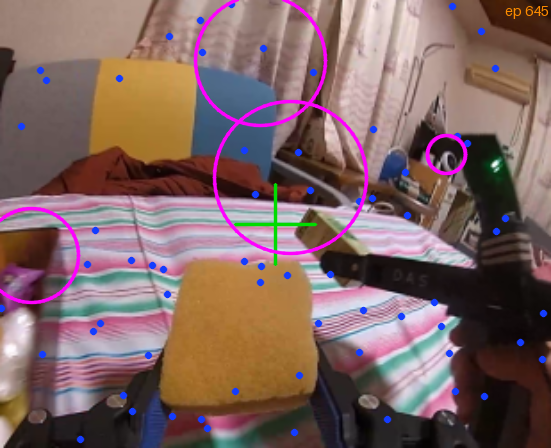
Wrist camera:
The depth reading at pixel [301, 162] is 138cm.
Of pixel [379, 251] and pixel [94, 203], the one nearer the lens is pixel [94, 203].
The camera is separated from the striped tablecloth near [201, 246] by 34cm.
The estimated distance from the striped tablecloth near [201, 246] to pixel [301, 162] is 111cm.
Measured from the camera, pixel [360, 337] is 26cm away.
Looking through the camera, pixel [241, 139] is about 112cm away.
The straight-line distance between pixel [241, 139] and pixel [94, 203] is 82cm.
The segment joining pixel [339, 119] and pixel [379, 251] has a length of 112cm.
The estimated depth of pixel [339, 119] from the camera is 144cm.
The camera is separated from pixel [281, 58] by 121cm.
